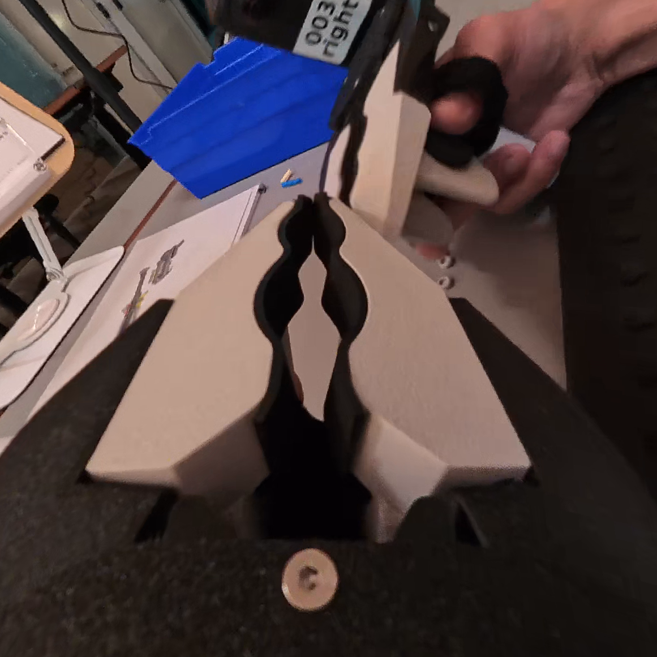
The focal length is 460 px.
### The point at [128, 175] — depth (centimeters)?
391.0

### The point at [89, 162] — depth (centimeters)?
411.1

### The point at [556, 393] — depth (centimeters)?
8.0

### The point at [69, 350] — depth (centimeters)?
45.2

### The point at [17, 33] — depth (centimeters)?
355.7

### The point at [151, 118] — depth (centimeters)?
50.7

